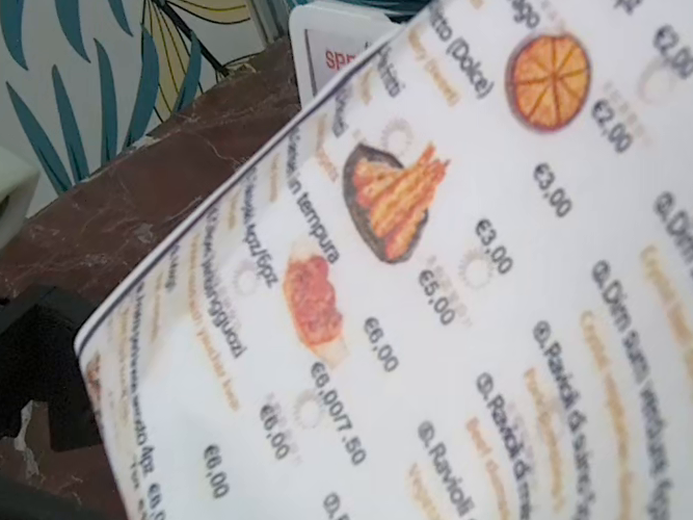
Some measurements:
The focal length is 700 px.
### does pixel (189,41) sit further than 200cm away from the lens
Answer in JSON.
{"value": false}

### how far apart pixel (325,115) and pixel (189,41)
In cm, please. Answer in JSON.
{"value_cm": 76.2}

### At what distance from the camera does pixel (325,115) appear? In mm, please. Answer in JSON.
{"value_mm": 150}

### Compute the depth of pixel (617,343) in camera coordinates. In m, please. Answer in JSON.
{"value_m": 0.089}

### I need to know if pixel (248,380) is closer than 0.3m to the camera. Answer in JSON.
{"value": true}

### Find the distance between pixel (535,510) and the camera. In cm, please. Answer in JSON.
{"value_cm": 8.9}

